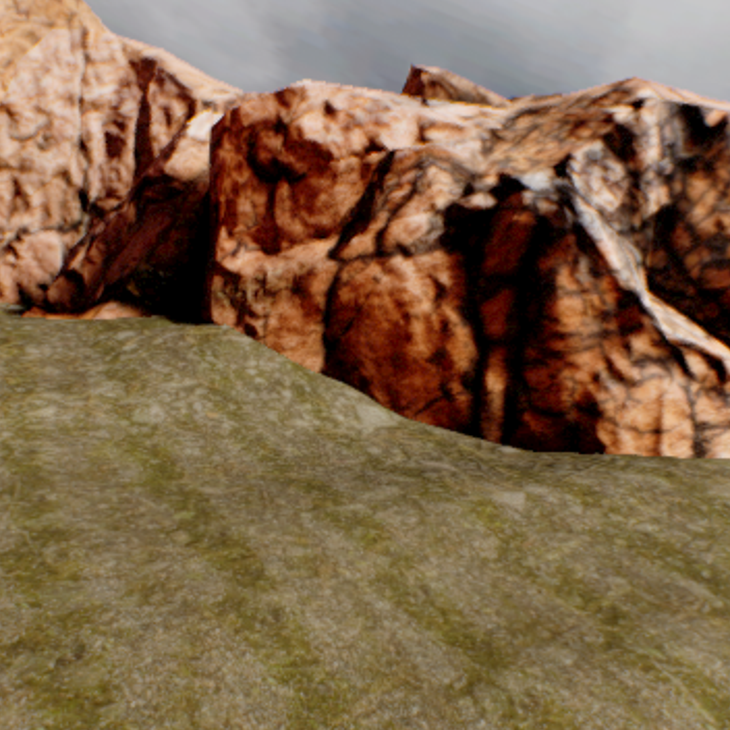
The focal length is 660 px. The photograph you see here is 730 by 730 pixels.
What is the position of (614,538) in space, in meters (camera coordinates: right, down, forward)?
(5.86, 4.14, 15.55)

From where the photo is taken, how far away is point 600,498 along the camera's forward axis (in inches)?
676

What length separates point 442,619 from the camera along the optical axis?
11.6m

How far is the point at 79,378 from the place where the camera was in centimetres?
2208

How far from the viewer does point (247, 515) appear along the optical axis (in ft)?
46.7

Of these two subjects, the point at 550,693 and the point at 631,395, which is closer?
the point at 550,693

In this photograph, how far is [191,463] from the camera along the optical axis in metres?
17.7

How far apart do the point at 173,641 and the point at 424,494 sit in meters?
8.26

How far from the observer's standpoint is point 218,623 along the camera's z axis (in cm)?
1025

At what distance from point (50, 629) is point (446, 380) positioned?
1663cm

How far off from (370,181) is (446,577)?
1833 centimetres

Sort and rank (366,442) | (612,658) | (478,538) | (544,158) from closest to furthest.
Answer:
(612,658), (478,538), (366,442), (544,158)

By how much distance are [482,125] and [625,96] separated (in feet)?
17.6

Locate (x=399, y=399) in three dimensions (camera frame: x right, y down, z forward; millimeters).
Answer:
(1221, 1380, 24633)

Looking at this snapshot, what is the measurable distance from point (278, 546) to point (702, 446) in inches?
618

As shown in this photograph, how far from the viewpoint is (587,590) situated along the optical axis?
13243mm

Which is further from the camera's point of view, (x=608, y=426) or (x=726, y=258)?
(x=726, y=258)

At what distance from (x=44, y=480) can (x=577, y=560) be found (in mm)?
12366

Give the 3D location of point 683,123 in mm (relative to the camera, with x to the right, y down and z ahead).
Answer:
(11164, -8318, 25307)

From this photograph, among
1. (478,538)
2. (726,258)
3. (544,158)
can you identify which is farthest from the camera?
(544,158)

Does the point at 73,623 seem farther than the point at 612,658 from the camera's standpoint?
No

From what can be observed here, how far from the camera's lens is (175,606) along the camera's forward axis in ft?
34.5

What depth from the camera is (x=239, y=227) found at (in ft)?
97.8
